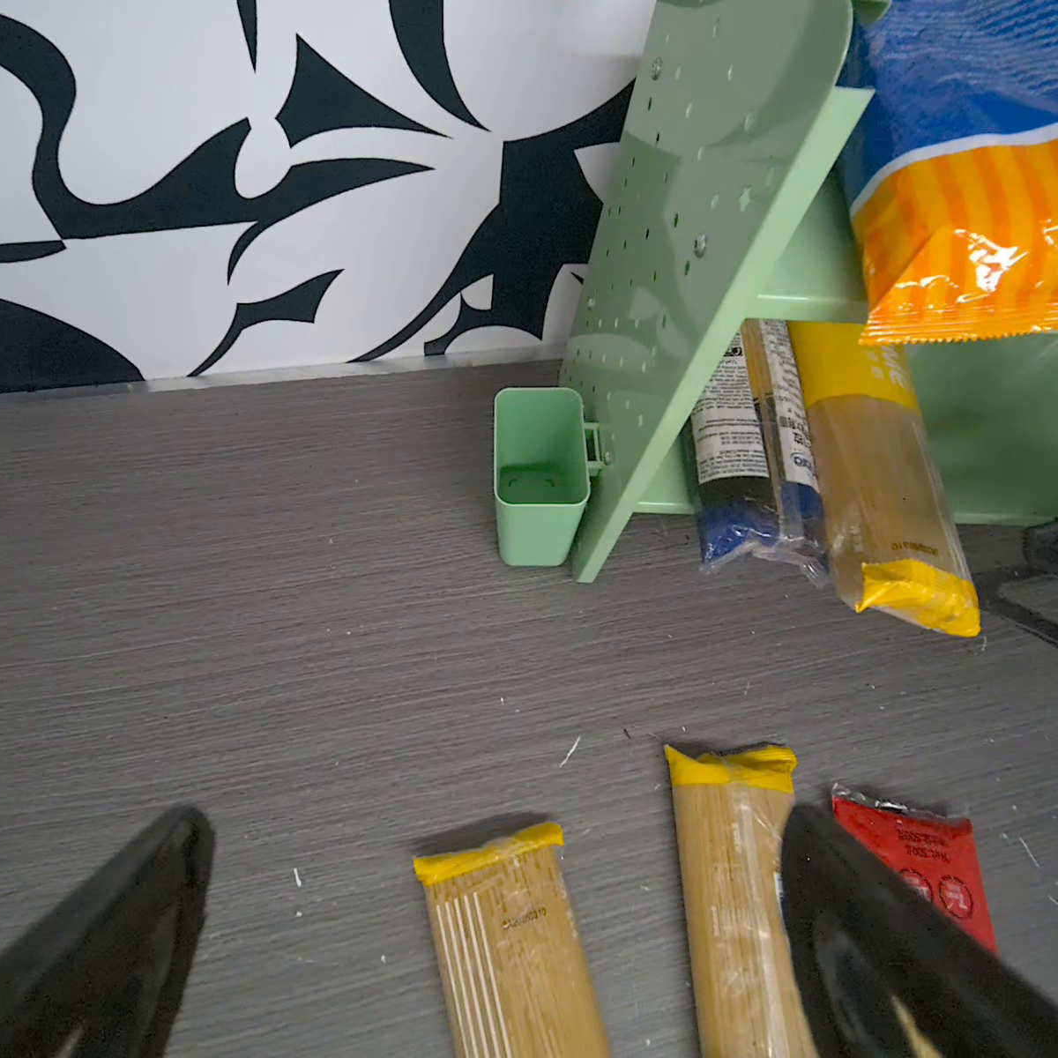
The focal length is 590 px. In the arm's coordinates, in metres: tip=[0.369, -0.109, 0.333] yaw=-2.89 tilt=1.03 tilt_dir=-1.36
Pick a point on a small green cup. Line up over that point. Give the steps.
Small green cup: pixel (545, 465)
Spot straight below the gripper: (454, 892)
Gap right in the picture ≈ 0.070 m
Gap up in the picture ≈ 0.281 m
Picture right, in the arm's axes = (cos(yaw), sin(yaw)) = (cos(-2.89), sin(-2.89)) = (-0.969, -0.249)
Picture up, in the arm's axes = (-sin(yaw), cos(yaw)) = (0.249, -0.969)
Move = gap right * picture right + gap up * picture up = 0.070 * (-0.969, -0.249) + 0.281 * (0.249, -0.969) = (0.002, -0.290) m
Goal = tip + move = (0.369, -0.109) + (0.002, -0.290) = (0.371, -0.399) m
Distance to move = sqrt(0.002^2 + (-0.290)^2) = 0.290 m
Lined up before moving (within 0.02 m)? 0.290 >= 0.02, so no
